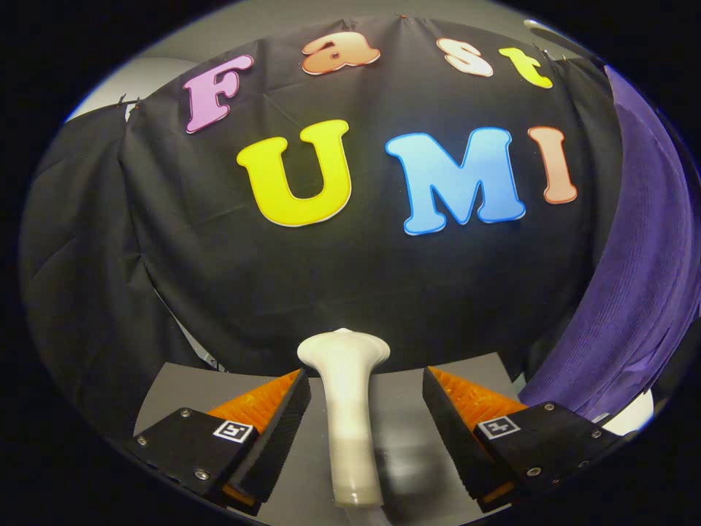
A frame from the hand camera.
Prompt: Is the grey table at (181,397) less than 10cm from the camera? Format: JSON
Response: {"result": false}

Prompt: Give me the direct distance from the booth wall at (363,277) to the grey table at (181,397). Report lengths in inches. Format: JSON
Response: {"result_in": 21.4}

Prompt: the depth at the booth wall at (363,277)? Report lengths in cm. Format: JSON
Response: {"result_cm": 65.4}

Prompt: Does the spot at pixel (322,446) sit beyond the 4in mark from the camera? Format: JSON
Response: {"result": true}

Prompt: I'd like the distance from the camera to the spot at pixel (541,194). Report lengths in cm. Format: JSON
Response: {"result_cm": 50.6}

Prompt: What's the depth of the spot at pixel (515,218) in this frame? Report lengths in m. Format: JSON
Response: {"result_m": 0.544}

